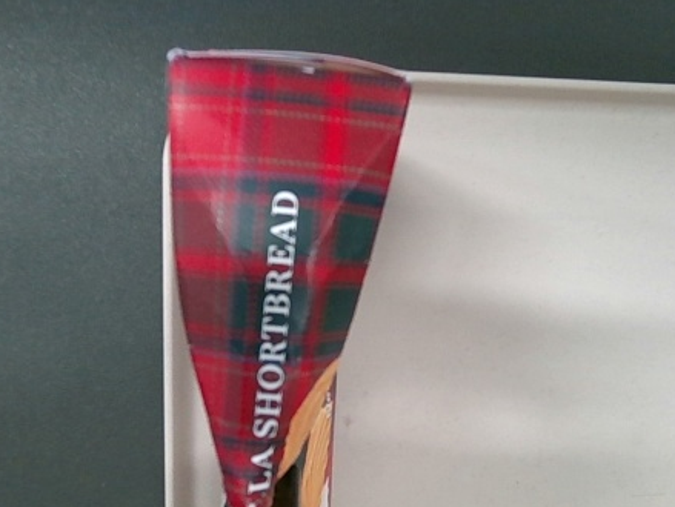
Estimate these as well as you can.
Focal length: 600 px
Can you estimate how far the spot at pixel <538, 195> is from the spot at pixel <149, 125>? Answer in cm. approx. 14.7 cm
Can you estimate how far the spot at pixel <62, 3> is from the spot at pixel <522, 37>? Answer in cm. approx. 16.7 cm
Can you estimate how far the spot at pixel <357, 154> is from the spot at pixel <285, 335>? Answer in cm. approx. 3.3 cm
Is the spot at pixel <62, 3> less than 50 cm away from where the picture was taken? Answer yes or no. yes
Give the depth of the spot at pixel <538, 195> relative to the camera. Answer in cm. approx. 23.1 cm
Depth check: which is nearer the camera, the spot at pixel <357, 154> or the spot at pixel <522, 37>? the spot at pixel <357, 154>
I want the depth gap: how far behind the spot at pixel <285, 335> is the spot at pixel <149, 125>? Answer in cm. approx. 11.7 cm
